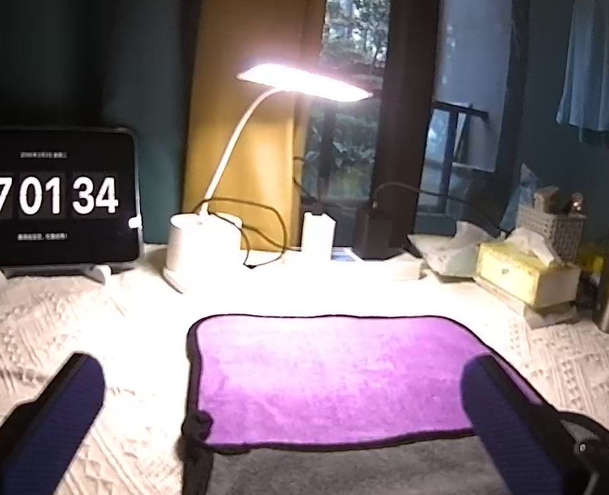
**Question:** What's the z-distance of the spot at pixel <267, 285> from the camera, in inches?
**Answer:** roughly 20.5 inches

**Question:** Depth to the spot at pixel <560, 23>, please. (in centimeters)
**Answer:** roughly 172.5 centimeters

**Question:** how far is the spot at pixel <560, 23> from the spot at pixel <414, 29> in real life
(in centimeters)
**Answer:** roughly 175.8 centimeters

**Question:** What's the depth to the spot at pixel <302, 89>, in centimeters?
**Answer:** roughly 40.2 centimeters

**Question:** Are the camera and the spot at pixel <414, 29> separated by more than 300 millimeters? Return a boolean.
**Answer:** true

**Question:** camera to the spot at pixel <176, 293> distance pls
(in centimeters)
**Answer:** roughly 46.8 centimeters

